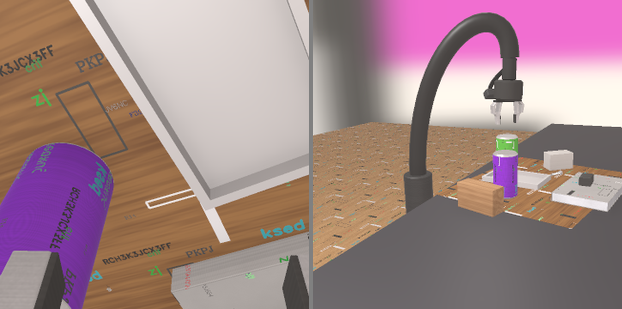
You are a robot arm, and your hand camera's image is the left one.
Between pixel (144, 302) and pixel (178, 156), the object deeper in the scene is pixel (144, 302).
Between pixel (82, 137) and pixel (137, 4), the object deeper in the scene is pixel (82, 137).
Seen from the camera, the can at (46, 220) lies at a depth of 240 millimetres.
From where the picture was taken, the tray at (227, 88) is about 265 millimetres away.
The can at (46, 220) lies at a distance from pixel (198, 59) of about 128 millimetres.
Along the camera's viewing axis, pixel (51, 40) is 261 millimetres out.
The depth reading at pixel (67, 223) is 245 millimetres.
